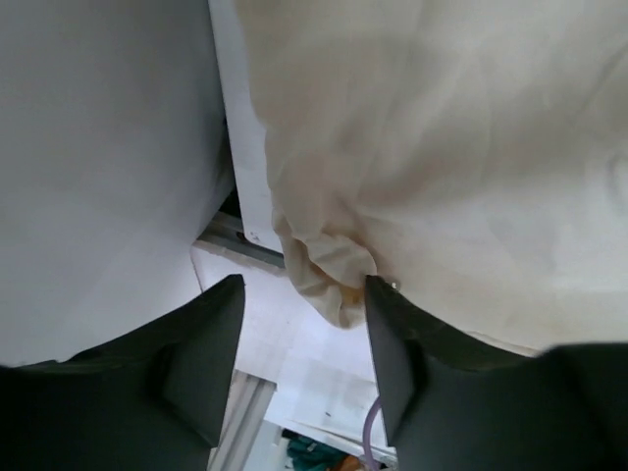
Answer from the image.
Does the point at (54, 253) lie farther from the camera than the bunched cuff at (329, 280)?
No
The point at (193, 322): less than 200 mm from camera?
Yes
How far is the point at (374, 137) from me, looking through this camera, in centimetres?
About 12.6 cm
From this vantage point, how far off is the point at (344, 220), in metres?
About 0.156 m
